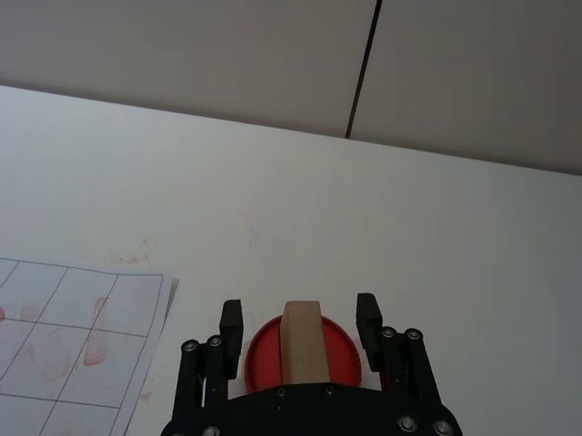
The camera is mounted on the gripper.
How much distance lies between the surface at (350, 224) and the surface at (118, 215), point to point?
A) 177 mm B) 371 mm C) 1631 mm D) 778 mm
A)
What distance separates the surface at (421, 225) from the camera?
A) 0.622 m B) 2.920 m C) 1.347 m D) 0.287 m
D)
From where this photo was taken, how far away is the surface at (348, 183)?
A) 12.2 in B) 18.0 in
A)
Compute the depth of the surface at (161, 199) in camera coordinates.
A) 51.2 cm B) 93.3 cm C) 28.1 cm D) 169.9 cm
C)
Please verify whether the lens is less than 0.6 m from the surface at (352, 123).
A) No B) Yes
B)
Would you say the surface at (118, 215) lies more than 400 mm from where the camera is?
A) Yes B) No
B)
